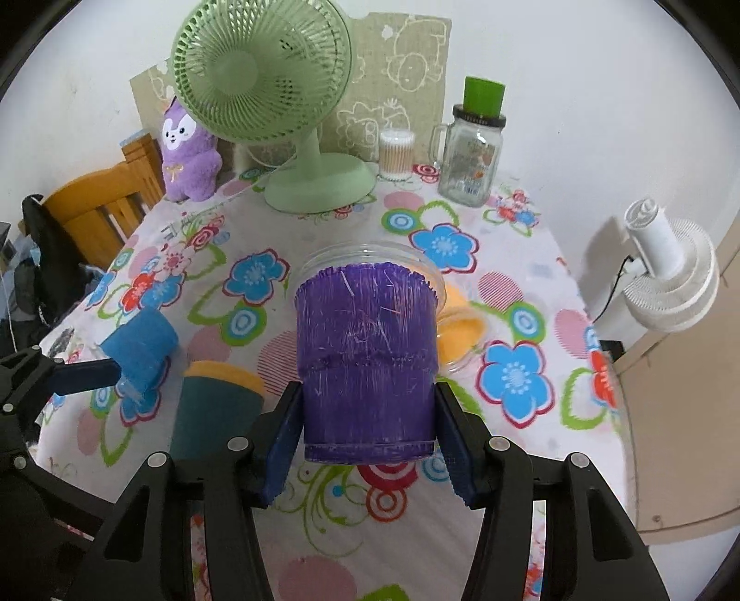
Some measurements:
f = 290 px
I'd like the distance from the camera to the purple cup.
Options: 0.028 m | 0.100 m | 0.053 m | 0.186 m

0.100 m

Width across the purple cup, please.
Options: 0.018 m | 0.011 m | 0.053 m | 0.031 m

0.053 m

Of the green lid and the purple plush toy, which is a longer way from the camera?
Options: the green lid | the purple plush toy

the purple plush toy

